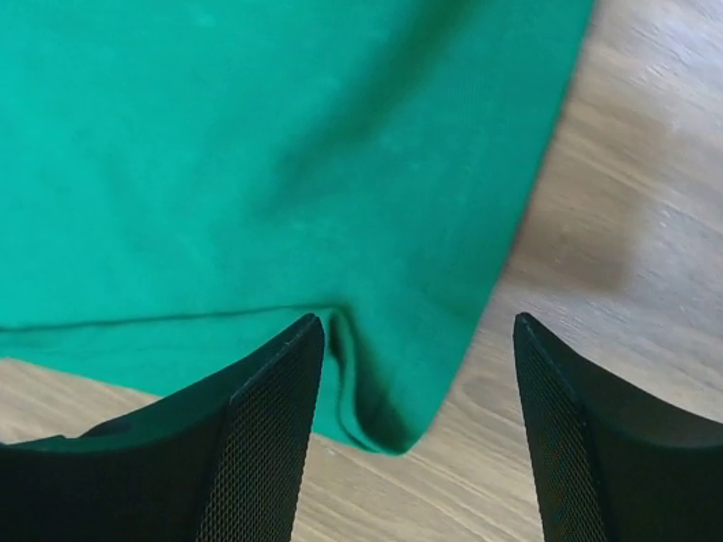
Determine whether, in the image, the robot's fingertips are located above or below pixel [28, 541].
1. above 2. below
1. above
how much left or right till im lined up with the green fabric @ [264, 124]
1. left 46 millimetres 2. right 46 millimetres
1. left 46 millimetres
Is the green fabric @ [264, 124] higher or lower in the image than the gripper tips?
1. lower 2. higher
2. higher
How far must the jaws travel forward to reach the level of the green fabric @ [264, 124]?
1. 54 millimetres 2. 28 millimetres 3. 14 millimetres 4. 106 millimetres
1. 54 millimetres
